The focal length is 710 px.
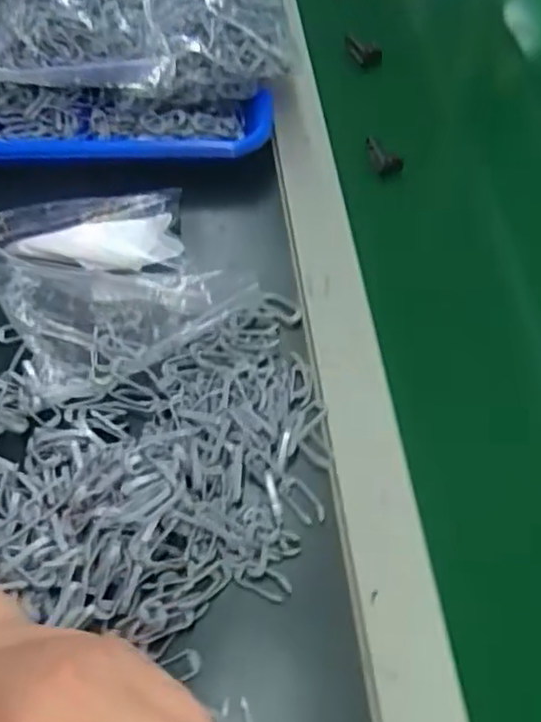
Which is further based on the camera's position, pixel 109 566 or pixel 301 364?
pixel 301 364

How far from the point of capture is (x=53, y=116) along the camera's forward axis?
550mm

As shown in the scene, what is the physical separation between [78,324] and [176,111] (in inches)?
7.51

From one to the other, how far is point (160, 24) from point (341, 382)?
0.966 feet

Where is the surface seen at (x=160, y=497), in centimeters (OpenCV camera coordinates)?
(-5.6, 7.0, 35.5)

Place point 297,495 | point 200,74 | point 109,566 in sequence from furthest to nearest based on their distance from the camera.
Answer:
point 200,74 > point 297,495 > point 109,566

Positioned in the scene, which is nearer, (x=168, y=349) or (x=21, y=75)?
(x=168, y=349)

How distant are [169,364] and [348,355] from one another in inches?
4.37

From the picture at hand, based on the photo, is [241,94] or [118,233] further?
[241,94]

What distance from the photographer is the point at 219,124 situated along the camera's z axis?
52.6cm

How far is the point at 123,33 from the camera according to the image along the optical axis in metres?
0.506

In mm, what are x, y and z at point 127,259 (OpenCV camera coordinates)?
(-94, -66, 465)

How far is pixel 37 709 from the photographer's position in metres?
0.235

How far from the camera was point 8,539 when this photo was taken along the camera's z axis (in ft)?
1.184

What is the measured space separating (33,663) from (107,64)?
0.406 m

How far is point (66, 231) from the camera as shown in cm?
46.9

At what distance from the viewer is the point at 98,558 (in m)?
0.353

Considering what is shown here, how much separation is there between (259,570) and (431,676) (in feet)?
0.323

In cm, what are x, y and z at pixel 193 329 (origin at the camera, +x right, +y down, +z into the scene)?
(-4.8, -1.9, 43.8)

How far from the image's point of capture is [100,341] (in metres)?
0.432

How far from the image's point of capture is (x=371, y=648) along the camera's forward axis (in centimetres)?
35.0

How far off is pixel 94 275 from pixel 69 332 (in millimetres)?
46

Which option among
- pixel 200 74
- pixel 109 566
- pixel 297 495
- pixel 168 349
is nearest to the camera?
pixel 109 566
